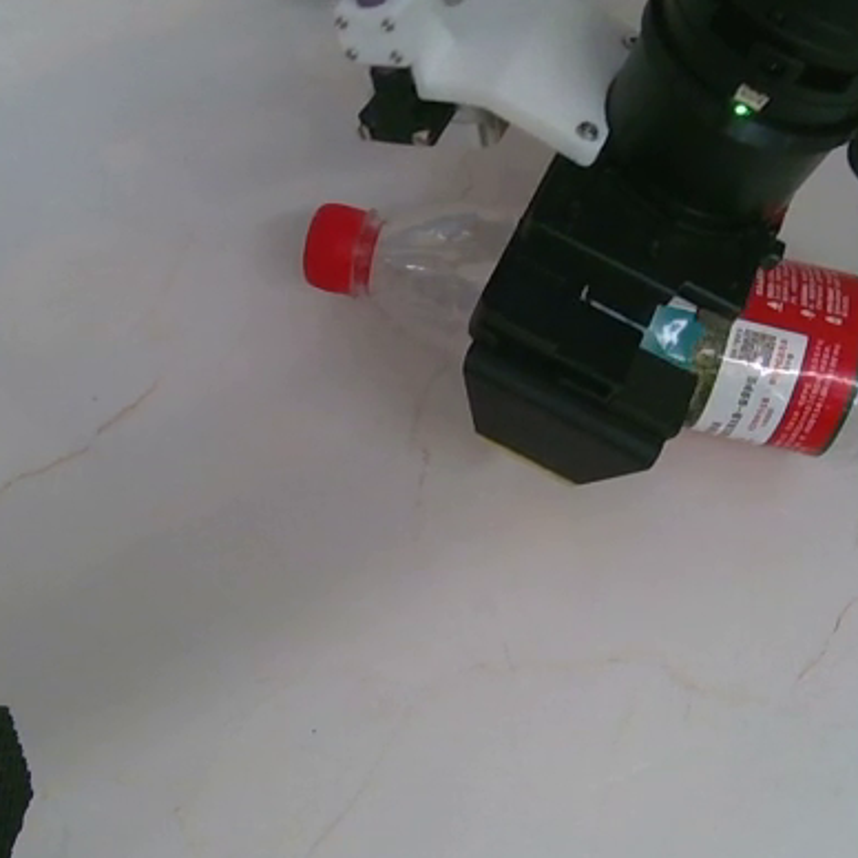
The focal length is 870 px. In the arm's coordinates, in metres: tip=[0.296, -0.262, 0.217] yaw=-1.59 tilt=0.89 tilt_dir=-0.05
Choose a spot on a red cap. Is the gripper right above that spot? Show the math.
Red cap: pixel (339, 246)
Where the gripper would land: (426, 808)
Gap right in the image ≈ -0.029 m
Gap up in the image ≈ 0.181 m
Image right, in the arm's axes = (cos(yaw), sin(yaw)) = (cos(-1.59), sin(-1.59)) = (-0.019, -1.000)
Image up, in the arm's axes = (-sin(yaw), cos(yaw)) = (1.000, -0.019)
Move = gap right * image right + gap up * image up = -0.029 * (-0.019, -1.000) + 0.181 * (1.000, -0.019) = (0.182, 0.026) m
Target = tip + move = (0.296, -0.262) + (0.182, 0.026) = (0.478, -0.236) m
Distance to move = sqrt(0.182^2 + 0.026^2) = 0.184 m
Lined up (within 0.02 m)? 0.184 >= 0.02, so no
